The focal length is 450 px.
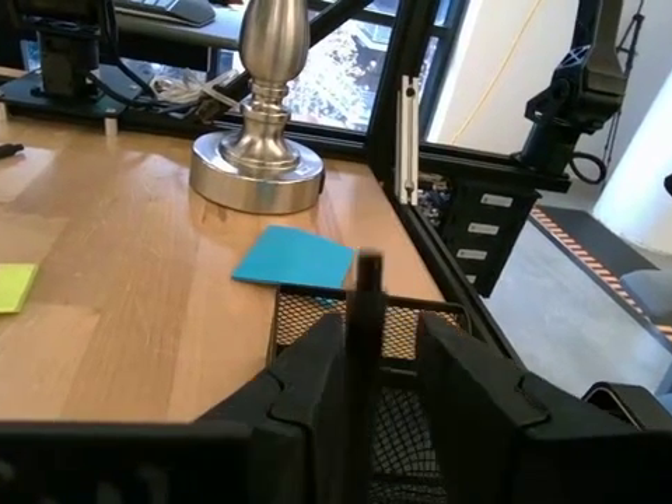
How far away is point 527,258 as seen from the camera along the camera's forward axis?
2.11 meters

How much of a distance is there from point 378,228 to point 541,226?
2.34 metres

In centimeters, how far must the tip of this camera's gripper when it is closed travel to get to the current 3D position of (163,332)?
18.7

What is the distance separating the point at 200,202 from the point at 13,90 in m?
0.27

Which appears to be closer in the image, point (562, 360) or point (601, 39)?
point (601, 39)

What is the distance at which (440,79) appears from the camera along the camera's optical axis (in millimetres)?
2460

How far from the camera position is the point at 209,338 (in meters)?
0.27

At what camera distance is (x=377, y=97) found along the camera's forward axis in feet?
1.80

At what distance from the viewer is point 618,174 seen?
2.74 meters

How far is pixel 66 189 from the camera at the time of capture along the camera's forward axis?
37.1 centimetres

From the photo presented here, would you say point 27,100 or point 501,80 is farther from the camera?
point 501,80

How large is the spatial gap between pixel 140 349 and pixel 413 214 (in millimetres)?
305

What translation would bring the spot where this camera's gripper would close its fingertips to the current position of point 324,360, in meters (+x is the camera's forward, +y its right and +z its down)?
(-0.031, -0.010, -0.001)

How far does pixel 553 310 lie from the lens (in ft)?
5.78

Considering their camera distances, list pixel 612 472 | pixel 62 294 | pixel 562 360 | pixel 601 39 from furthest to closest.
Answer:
pixel 562 360 > pixel 601 39 > pixel 62 294 > pixel 612 472

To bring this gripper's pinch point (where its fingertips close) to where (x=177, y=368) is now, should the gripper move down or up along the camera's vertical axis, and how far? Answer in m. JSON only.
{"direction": "down", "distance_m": 0.043}

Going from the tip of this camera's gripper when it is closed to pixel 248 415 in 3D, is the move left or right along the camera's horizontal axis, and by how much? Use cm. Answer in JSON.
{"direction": "left", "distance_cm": 2.0}

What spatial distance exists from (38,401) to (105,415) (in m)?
0.03

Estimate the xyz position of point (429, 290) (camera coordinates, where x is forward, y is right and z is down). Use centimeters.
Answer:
(36.2, 7.4, 3.1)

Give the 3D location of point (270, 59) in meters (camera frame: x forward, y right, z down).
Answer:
(0.381, -0.055, -0.162)

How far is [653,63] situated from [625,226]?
982 millimetres

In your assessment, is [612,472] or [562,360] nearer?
[612,472]

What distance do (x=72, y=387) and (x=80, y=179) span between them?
9.34 inches

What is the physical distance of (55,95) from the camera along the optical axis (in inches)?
19.12

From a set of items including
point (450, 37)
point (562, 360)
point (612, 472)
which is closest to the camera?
point (612, 472)

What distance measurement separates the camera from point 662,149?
2.46m

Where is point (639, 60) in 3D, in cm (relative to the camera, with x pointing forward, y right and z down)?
(277.1, 184.2, -116.2)
